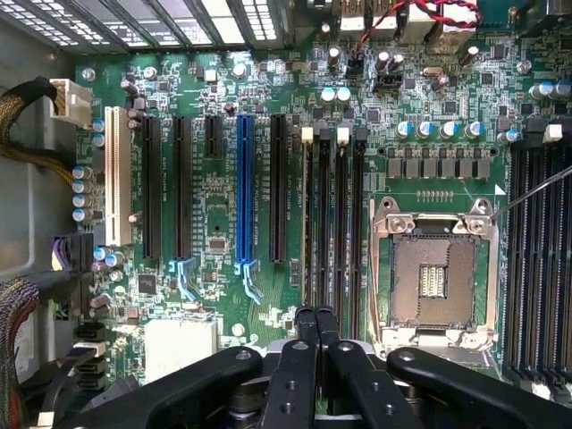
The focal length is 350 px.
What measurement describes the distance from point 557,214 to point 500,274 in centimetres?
4.8

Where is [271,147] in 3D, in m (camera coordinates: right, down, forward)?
(-0.009, -0.044, 0.215)

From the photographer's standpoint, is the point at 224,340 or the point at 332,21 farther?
the point at 224,340

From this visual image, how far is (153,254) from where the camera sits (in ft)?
0.726

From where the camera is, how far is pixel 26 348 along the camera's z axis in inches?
8.15

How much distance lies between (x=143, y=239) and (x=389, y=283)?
156 mm

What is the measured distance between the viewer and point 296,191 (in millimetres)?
220

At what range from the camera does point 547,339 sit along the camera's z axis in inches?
8.20

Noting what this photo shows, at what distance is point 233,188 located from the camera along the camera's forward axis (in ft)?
0.736

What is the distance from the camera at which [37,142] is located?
211 millimetres

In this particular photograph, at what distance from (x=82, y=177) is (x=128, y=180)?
2.9cm

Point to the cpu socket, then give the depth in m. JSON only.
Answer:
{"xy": [434, 273], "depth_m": 0.214}

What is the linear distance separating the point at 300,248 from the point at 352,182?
0.052 meters

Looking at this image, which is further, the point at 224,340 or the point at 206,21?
the point at 224,340

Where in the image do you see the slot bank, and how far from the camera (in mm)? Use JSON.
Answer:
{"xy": [333, 222], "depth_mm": 218}

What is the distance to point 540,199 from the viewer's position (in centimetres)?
20.6

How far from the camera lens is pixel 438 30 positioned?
0.188 metres

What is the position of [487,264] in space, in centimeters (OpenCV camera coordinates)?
(12.3, 2.8, 21.3)
